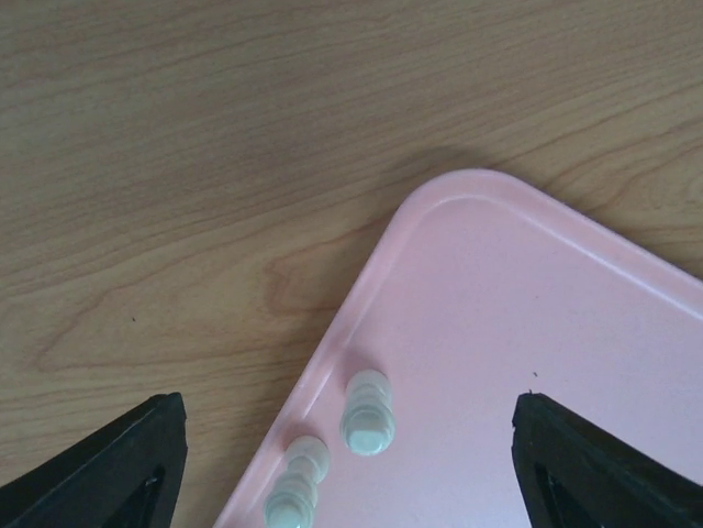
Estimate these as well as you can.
Camera-to-surface at column 497, row 410 range? Reply in plain English.
It's 169 millimetres away.
Camera-to-surface at column 383, row 43 range? Reply in plain English.
It's 178 millimetres away.
Camera-to-surface at column 271, row 373 range? Reply in plain English.
It's 178 millimetres away.
Camera-to-surface at column 218, row 381 range? Reply in plain English.
It's 179 millimetres away.
Camera-to-surface at column 454, row 234 range? Reply in plain English.
It's 171 millimetres away.
Camera-to-surface at column 565, row 322 range? Reply in plain English.
It's 168 millimetres away.
Let me check the distance from the surface at column 454, row 234 to the surface at column 497, row 410. Reply in plain English.
Estimated: 71 millimetres.
What is the distance between the camera and the surface at column 349, row 224? Reply in plain English.
Estimated at 177 millimetres.
